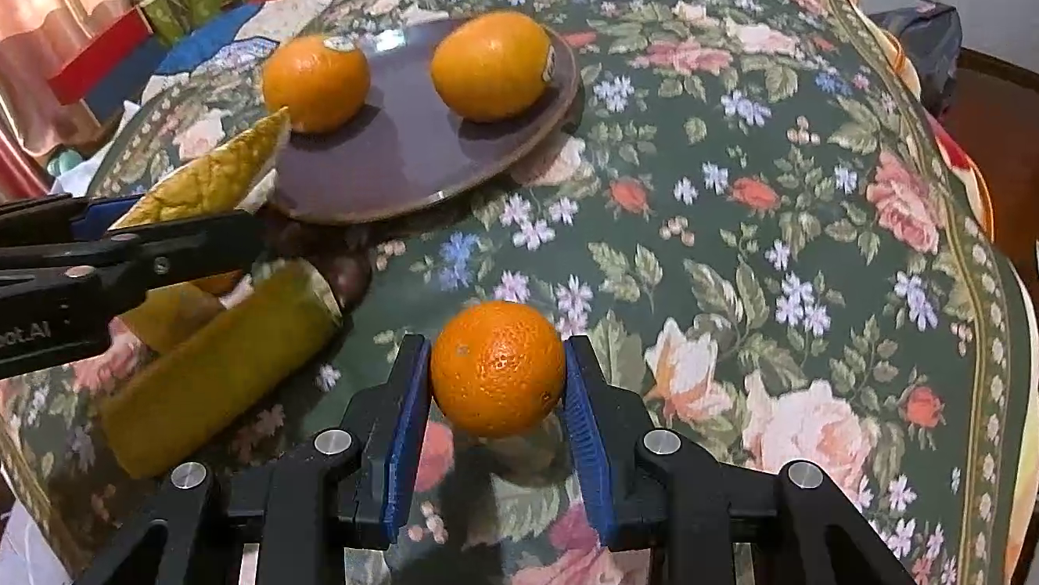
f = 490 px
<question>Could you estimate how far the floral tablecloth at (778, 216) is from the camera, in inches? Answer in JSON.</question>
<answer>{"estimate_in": 7.4}</answer>
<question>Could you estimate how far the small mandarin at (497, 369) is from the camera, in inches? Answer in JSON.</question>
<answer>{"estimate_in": 4.0}</answer>
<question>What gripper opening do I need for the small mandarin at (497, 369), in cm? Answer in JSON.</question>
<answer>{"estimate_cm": 3.1}</answer>
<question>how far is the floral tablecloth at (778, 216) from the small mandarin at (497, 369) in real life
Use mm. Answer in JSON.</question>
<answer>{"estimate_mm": 158}</answer>
